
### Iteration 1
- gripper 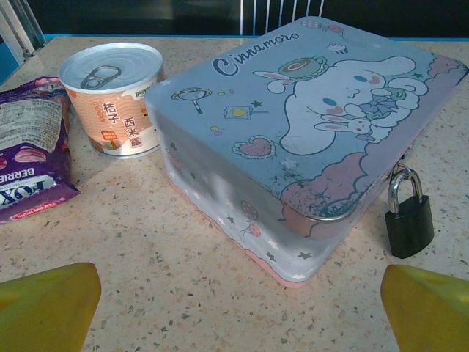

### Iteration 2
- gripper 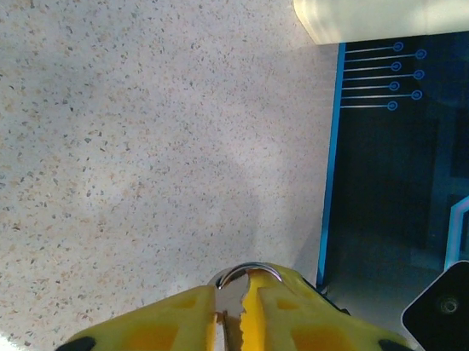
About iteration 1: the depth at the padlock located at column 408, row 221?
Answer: Its depth is about 164 mm.
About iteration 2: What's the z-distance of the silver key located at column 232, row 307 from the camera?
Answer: That's 97 mm.
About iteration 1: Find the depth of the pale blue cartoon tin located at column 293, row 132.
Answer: I'd estimate 139 mm.
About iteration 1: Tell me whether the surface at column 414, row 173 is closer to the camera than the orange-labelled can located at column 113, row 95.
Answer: Yes.
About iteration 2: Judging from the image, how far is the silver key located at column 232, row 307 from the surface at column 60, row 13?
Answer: Straight line: 189 mm.
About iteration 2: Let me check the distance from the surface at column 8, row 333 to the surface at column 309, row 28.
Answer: ~477 mm
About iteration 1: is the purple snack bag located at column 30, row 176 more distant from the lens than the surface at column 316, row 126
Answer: Yes.
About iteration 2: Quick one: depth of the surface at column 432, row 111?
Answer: Approximately 586 mm.
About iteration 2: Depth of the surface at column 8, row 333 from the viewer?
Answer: Estimated at 177 mm.
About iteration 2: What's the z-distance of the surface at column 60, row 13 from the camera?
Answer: 189 mm from the camera.
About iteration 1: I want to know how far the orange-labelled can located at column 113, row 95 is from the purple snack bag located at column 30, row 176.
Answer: They're about 75 mm apart.
